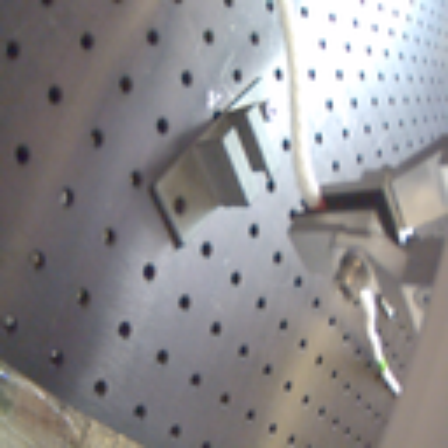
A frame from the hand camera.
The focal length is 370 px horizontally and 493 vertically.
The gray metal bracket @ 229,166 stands 3cm high.
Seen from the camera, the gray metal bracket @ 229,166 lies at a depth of 17cm.
